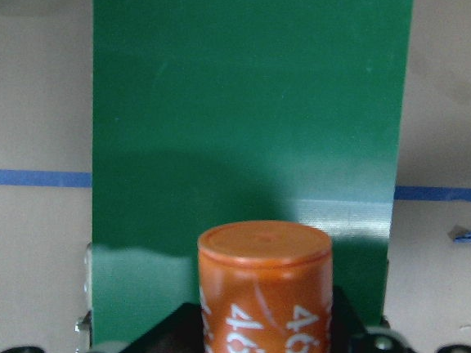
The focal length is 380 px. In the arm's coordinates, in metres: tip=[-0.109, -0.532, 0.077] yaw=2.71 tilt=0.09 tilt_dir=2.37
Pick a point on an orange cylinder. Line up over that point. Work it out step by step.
Orange cylinder: at (265, 270)
Spot straight below the gripper: (261, 303)
Gap right in the picture ≈ -0.005 m
Gap up in the picture ≈ 0.031 m
Picture right, in the arm's axes = (cos(yaw), sin(yaw)) = (cos(2.71), sin(2.71)) = (-0.908, 0.418)
Picture up, in the arm's axes = (-sin(yaw), cos(yaw)) = (-0.418, -0.908)
Move = gap right × picture right + gap up × picture up = -0.005 × (-0.908, 0.418) + 0.031 × (-0.418, -0.908) = (-0.008, -0.030) m
Target = tip + move = (-0.109, -0.532) + (-0.008, -0.030) = (-0.117, -0.562) m
Distance to move = √((-0.008)² + (-0.030)²) = 0.031 m
Lined up already (within 0.02 m)? 0.031 ≥ 0.02, so no
